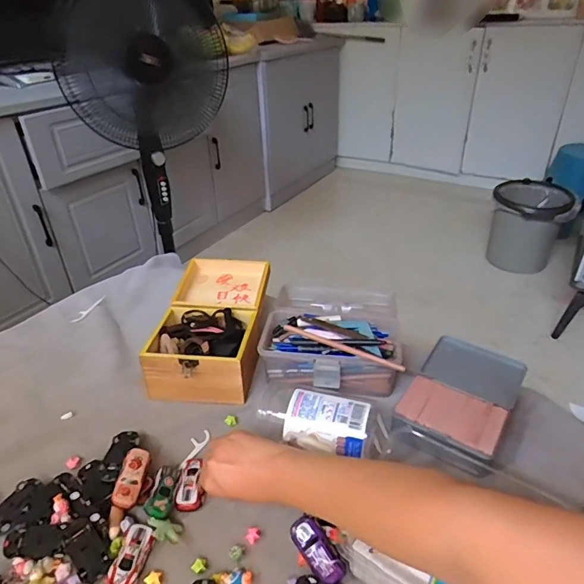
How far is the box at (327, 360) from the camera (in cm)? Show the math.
Edge pixels: (257, 346), (402, 347)
Actual size: about 22.6 cm
Size in pixels = sqrt((402 - 257)^2 + (347 - 346)^2) = 145 px
Focal length: about 450 px
Depth = focal length * actual size / size in pixels = 450 * 22.6 / 145 = 70.1 cm
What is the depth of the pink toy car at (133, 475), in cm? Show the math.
Edge pixels: (142, 448), (120, 508)
Actual size: about 7.1 cm
Size in pixels = sqrt((142 - 120)^2 + (508 - 448)^2) = 64 px
Depth = focal length * actual size / size in pixels = 450 * 7.1 / 64 = 49.9 cm
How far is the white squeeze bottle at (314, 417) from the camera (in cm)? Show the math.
Edge pixels: (256, 414), (370, 412)
Actual size: about 13.4 cm
Size in pixels = sqrt((370 - 256)^2 + (414 - 412)^2) = 114 px
Depth = focal length * actual size / size in pixels = 450 * 13.4 / 114 = 52.9 cm
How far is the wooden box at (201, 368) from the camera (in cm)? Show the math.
Edge pixels: (204, 258), (204, 403)
Actual size: about 23.1 cm
Size in pixels = 403 - 258 = 145 px
Depth = focal length * actual size / size in pixels = 450 * 23.1 / 145 = 71.7 cm
